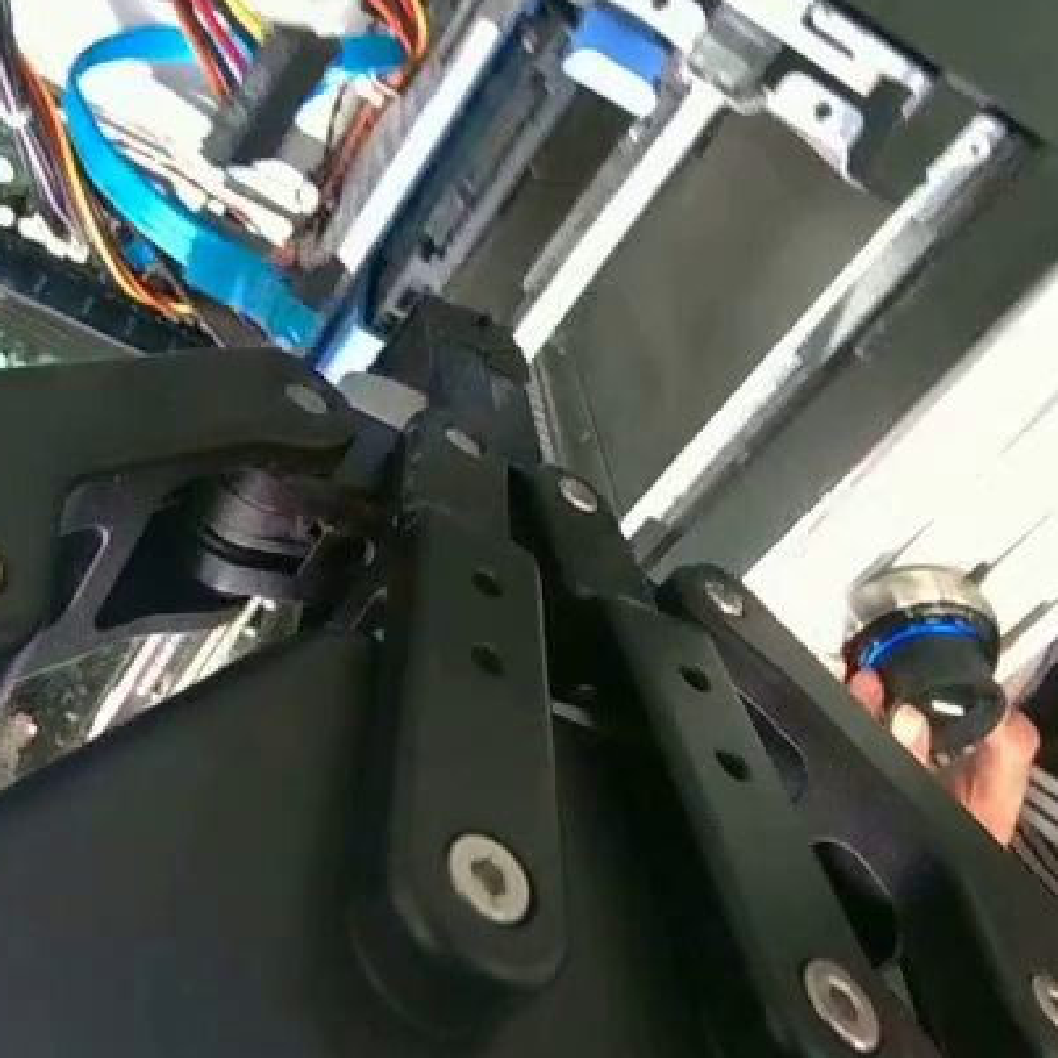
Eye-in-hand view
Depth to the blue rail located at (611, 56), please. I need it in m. About 0.174 m.
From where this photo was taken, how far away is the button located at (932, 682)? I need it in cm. 41.4 cm from the camera.
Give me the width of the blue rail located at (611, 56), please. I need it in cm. It measures about 1.7 cm.
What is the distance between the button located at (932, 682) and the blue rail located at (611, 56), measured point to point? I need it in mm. Close to 343 mm.
